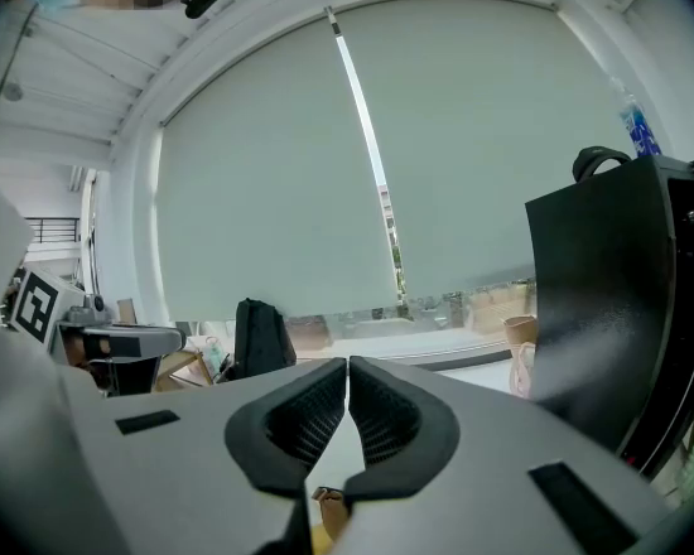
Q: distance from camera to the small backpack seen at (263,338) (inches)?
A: The camera sees the small backpack seen at (263,338) at a depth of 32.6 inches.
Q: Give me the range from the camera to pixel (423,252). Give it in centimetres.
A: Pixel (423,252) sits 67.0 centimetres from the camera.
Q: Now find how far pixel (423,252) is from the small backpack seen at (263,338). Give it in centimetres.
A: The 3D distance between the small backpack seen at (263,338) and pixel (423,252) comes to 78.7 centimetres.
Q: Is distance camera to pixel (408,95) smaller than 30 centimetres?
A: no
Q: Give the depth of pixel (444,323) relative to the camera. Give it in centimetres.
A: Pixel (444,323) lies at roughly 89.5 centimetres from the camera.
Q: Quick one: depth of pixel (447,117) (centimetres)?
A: Looking through the camera, pixel (447,117) is about 54.8 centimetres away.
